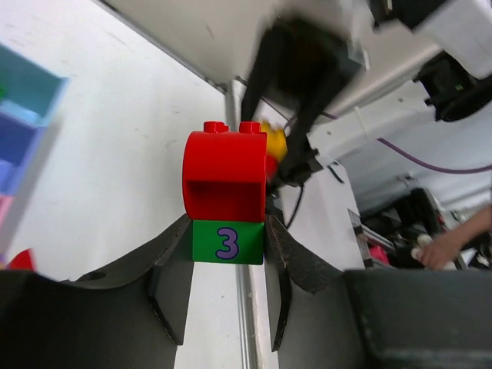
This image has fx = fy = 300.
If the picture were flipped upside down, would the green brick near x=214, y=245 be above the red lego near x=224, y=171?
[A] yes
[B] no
A
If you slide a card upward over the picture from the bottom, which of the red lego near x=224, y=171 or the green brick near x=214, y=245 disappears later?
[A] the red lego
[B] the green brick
A
